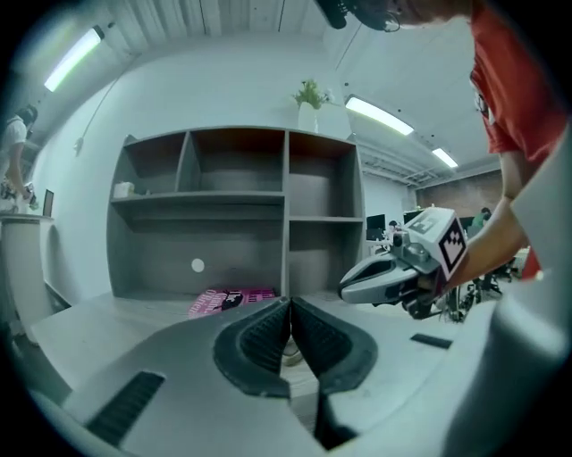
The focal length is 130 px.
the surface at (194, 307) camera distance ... 29 cm
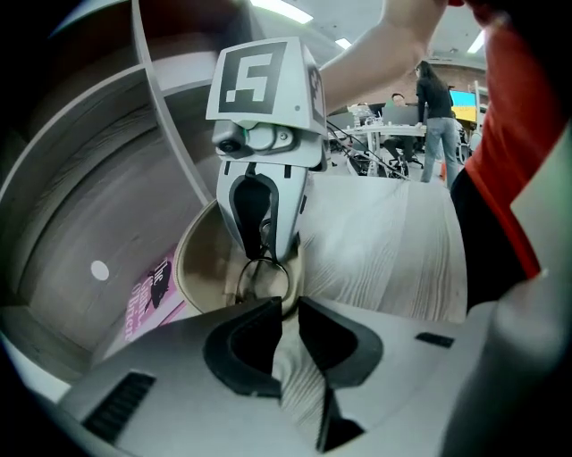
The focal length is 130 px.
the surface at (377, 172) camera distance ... 144 cm
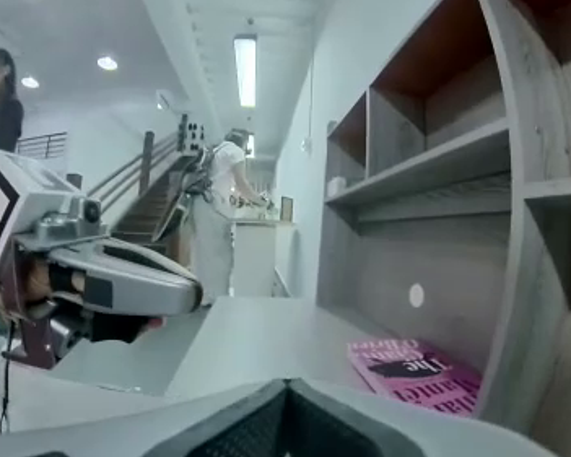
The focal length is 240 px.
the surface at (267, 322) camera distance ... 59 cm
